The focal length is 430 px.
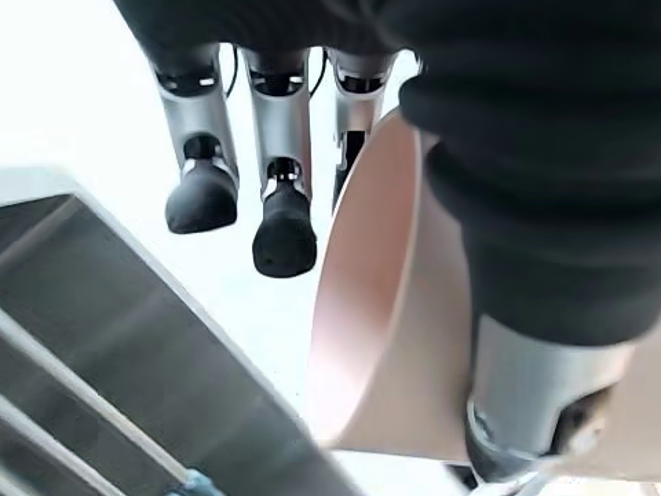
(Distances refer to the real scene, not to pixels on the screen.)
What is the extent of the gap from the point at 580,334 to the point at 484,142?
32mm

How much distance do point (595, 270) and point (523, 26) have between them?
3.2 cm

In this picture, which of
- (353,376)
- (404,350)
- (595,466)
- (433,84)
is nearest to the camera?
(433,84)

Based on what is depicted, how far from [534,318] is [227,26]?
0.249 feet

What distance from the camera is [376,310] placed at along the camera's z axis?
0.147 meters

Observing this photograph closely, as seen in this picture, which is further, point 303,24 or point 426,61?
point 303,24

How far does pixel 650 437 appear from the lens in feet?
0.317

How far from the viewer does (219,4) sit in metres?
0.078

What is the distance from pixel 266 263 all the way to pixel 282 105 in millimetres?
49

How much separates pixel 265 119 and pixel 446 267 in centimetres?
9.0

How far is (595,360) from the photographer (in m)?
0.064

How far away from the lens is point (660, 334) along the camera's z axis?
0.088 meters

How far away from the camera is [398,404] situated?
0.084 metres

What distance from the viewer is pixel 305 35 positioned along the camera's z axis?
8.7cm

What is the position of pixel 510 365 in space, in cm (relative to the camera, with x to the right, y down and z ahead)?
(2.9, 1.9, 6.7)

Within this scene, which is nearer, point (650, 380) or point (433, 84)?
point (433, 84)

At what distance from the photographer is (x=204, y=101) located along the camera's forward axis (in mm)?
126

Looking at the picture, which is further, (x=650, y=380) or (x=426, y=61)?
(x=650, y=380)

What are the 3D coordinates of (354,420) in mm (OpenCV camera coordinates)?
(5, 36, 87)

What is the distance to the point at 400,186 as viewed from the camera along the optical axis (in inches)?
5.23

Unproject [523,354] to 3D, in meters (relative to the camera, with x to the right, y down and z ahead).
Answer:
(0.030, 0.017, 0.065)

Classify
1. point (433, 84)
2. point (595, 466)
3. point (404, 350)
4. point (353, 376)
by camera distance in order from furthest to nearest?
point (353, 376) > point (595, 466) > point (404, 350) > point (433, 84)

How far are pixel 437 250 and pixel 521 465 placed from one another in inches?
1.89
